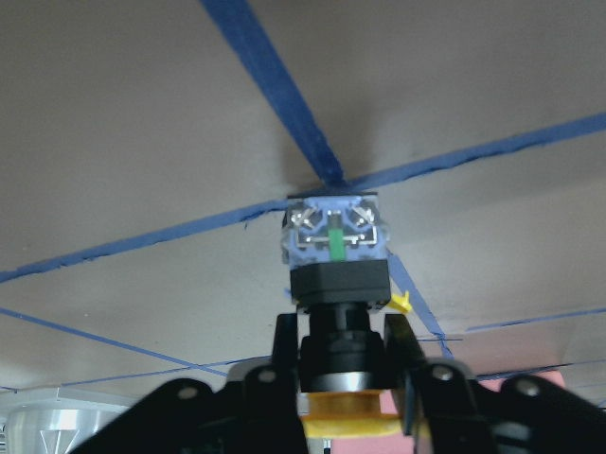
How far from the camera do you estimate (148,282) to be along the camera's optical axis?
0.803 ft

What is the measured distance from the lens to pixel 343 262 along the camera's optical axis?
14.3cm

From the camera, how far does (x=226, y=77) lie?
0.394 ft

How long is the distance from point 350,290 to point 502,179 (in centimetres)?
7.7

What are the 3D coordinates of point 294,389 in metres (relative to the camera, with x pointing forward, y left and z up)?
(0.111, 0.004, -0.041)

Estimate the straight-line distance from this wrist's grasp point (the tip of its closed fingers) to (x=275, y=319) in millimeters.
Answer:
163

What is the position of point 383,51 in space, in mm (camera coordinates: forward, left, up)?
(115, -19, 45)

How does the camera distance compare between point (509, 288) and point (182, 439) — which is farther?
point (509, 288)

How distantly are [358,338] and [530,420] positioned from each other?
54 millimetres

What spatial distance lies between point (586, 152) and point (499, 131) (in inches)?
1.51

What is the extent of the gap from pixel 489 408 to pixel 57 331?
0.313 m

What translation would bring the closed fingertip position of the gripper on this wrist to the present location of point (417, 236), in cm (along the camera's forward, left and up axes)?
(5.0, -3.9, 3.3)

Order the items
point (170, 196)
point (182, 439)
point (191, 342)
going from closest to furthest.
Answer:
1. point (182, 439)
2. point (170, 196)
3. point (191, 342)

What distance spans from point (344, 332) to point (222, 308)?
16.8 cm

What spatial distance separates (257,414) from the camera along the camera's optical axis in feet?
0.289

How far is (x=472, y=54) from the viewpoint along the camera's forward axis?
0.383ft

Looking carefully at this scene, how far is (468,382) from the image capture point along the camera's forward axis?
0.107 metres

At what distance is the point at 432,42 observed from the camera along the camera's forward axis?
0.113 metres

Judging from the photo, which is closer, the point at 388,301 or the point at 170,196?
the point at 388,301

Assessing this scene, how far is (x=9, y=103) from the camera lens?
0.410 feet

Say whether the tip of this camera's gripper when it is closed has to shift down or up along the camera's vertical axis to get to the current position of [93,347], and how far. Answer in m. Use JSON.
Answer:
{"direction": "down", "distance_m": 0.062}

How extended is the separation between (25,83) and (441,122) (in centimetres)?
12.0

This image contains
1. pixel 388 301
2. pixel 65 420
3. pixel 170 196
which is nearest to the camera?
pixel 388 301

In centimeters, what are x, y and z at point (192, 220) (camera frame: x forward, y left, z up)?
(18.6, 5.0, 0.2)

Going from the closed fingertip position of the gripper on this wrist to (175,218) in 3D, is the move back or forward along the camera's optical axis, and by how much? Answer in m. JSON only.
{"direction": "forward", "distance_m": 0.026}

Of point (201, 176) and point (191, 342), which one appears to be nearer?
point (201, 176)

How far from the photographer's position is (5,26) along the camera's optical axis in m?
0.104
